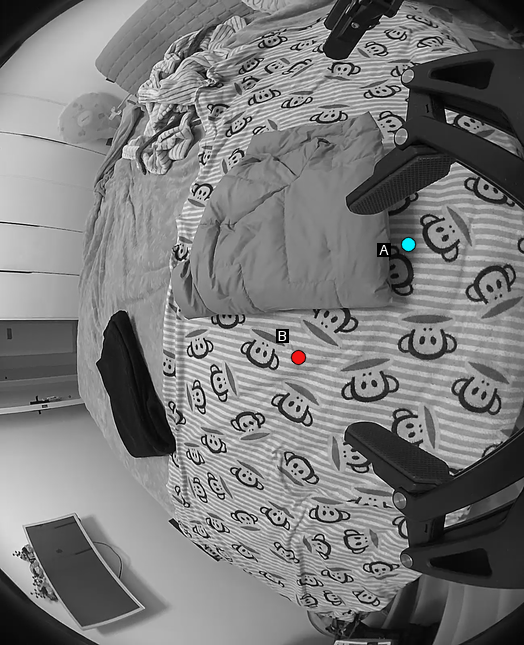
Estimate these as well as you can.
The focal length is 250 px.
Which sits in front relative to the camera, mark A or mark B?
mark A
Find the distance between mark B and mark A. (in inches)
9.6
